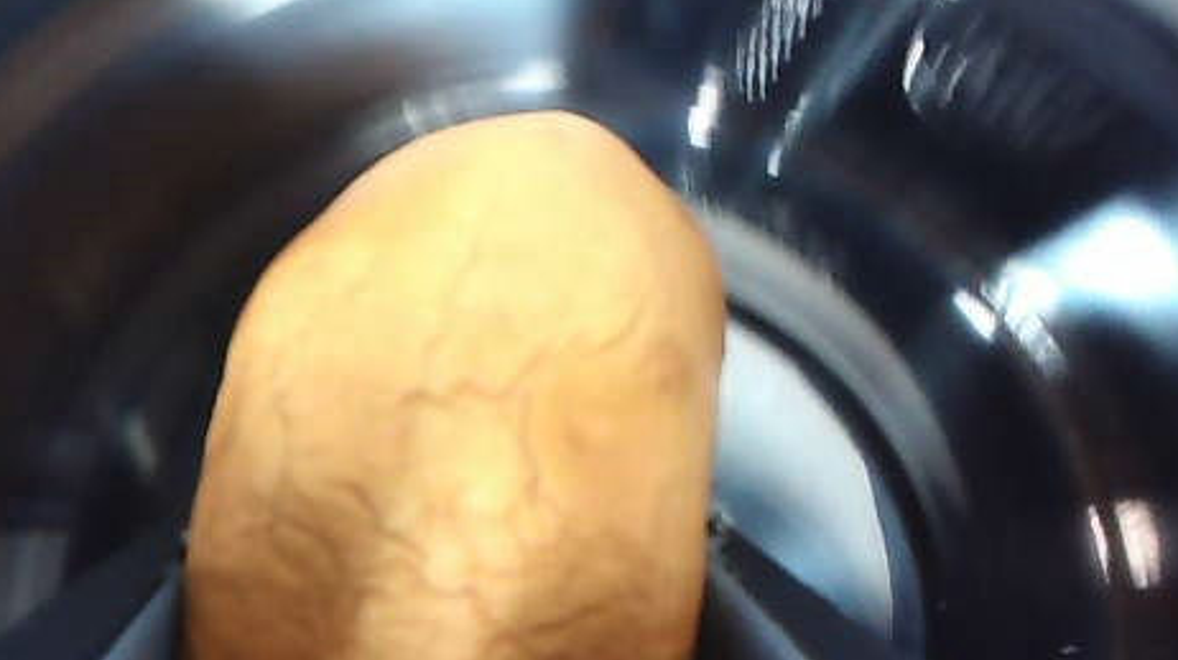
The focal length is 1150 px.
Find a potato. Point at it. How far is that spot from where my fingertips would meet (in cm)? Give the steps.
Where the fingertips would meet: at (455, 531), depth: about 13.4 cm
Potato: at (450, 544), depth: about 8.7 cm
Forward = object depth - fingertip depth = 8.7 - 13.4 = -4.7 cm
Right of the fingertips: about 0.0 cm
Down from the fingertips: about -0.8 cm
Straight-line distance = sqrt(forward^2 + right^2 + down^2) = sqrt((-4.7)^2 + 0.0^2 + (-0.8)^2) = 4.8 cm
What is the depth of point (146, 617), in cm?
10.3
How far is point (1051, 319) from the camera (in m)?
0.186
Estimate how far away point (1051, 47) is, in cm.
15.3
